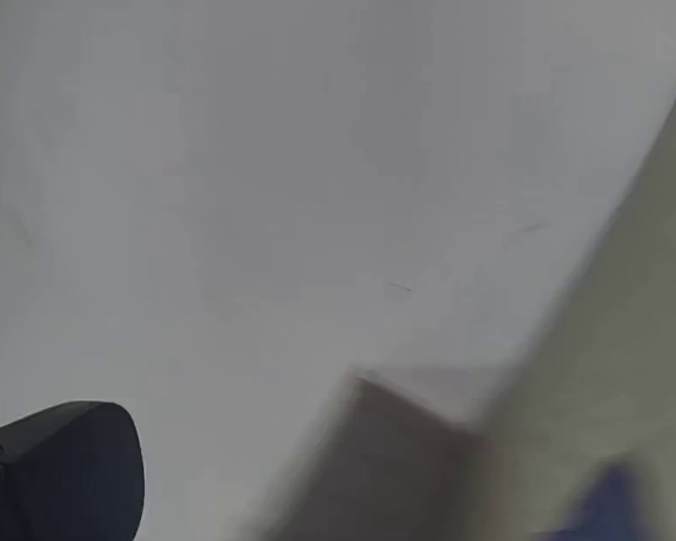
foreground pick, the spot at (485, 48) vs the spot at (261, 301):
spot at (485, 48)
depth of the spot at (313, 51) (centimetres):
124
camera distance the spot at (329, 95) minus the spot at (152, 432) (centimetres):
-53
